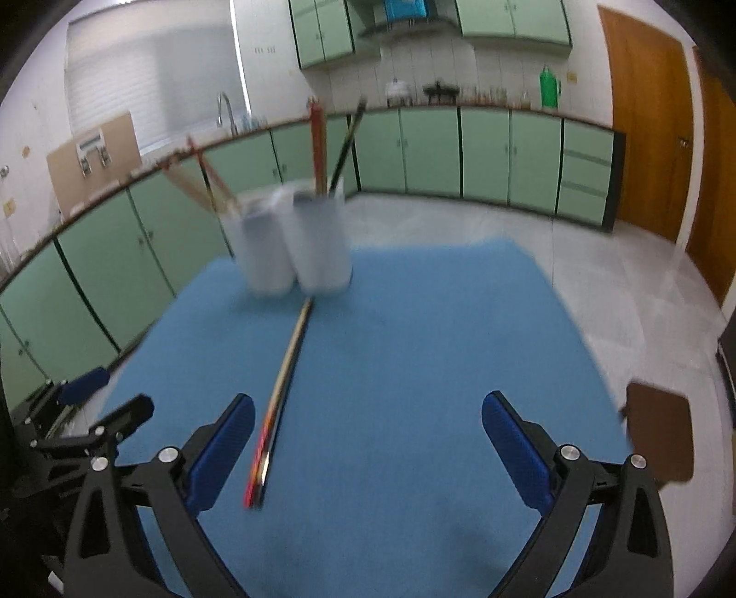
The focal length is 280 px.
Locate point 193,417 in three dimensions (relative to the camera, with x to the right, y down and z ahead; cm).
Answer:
(-17.0, 10.2, 22.3)

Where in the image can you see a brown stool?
(658, 428)

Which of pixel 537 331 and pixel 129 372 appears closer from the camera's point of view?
pixel 537 331

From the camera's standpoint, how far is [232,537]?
0.136 metres

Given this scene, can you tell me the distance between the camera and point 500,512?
0.442ft

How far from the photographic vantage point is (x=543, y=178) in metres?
1.513

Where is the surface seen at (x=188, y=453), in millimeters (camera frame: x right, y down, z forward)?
(-54, 42, 65)

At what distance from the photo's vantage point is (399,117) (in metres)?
1.793

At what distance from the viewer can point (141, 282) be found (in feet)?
3.527

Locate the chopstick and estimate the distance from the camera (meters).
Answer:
[280, 395], 0.232 meters

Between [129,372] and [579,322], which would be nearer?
[129,372]

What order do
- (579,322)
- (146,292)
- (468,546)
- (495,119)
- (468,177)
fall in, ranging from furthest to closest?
1. (468,177)
2. (495,119)
3. (146,292)
4. (579,322)
5. (468,546)

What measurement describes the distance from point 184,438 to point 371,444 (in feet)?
0.578

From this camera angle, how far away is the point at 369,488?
165 mm

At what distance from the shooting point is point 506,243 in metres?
0.402

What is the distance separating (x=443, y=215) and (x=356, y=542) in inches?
76.72

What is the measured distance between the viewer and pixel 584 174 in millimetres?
1304

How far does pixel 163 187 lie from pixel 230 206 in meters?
1.209

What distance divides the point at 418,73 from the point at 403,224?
1621 millimetres
